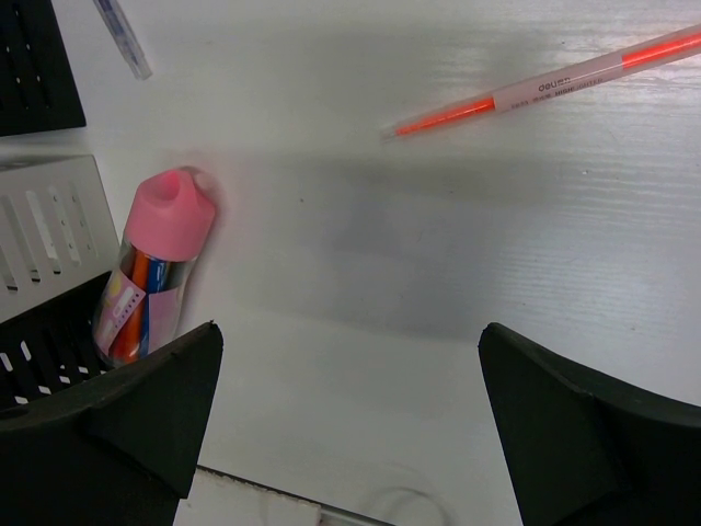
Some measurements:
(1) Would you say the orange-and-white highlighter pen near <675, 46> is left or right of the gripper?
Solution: right
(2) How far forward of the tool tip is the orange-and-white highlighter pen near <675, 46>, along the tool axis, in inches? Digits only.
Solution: 3.3
